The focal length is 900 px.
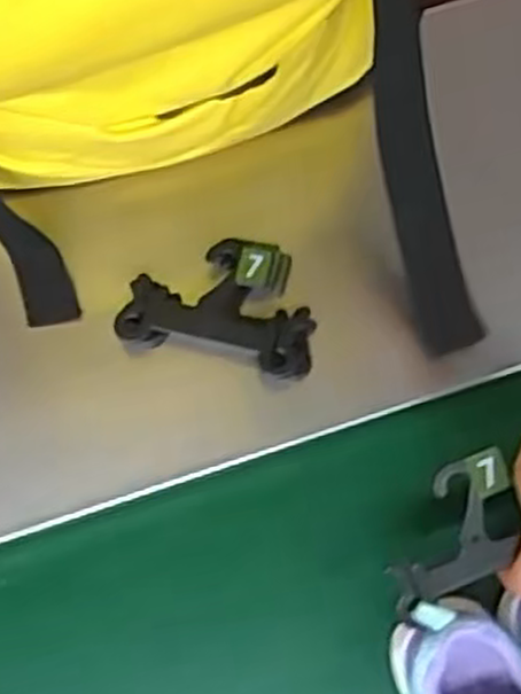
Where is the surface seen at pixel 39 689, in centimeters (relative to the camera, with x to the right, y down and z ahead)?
(-11.7, 18.1, 48.2)

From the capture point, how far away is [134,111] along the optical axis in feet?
1.095

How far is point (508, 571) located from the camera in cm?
46.7

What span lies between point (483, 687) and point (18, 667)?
247mm

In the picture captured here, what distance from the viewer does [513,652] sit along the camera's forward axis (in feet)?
1.543

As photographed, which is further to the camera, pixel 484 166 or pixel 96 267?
pixel 96 267

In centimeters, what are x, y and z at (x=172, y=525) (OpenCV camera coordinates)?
(-4.9, 10.0, 50.9)

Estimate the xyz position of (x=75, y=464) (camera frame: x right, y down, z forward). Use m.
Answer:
(-0.136, 0.085, 0.659)

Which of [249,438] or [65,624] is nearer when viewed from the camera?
[65,624]

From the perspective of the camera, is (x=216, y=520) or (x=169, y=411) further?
(x=169, y=411)

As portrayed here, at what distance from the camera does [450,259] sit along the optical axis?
21.18 inches

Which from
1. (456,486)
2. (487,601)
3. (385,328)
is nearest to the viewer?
(456,486)

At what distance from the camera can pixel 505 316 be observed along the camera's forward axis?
543 mm

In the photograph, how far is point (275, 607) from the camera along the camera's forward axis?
48.8 centimetres

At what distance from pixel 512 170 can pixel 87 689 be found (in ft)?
1.257

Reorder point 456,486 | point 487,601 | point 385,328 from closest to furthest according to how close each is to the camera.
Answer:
point 456,486, point 487,601, point 385,328

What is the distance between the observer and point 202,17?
259 millimetres

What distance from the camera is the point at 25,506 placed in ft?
2.133

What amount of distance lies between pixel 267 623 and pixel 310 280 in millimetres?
242

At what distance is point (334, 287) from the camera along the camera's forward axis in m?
0.624

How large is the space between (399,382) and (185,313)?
0.160m

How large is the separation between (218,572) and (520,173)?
0.963 ft

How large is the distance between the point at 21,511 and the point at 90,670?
0.192m
